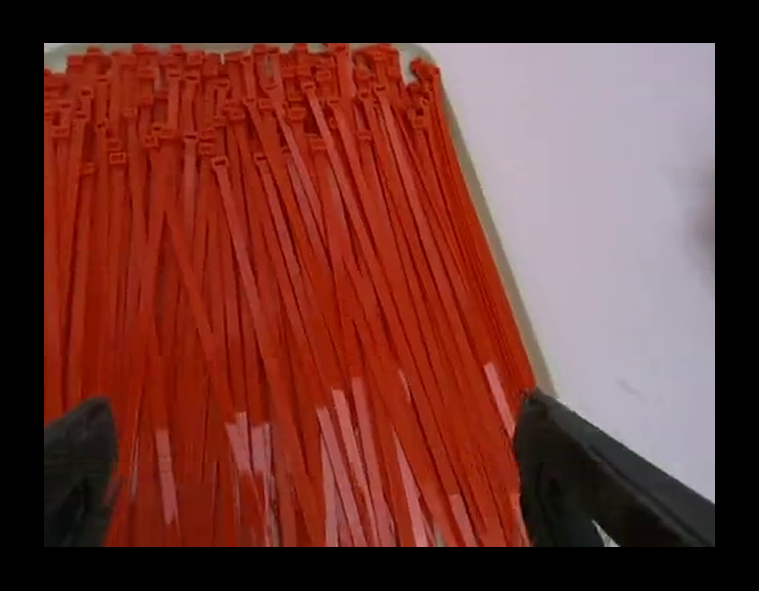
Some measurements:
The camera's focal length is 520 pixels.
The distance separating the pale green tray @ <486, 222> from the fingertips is 0.236 metres.
